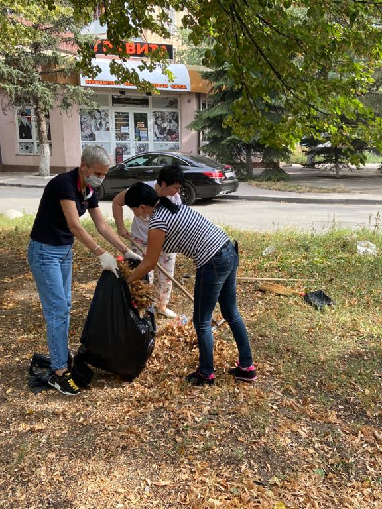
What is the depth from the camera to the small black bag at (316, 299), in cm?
540.6
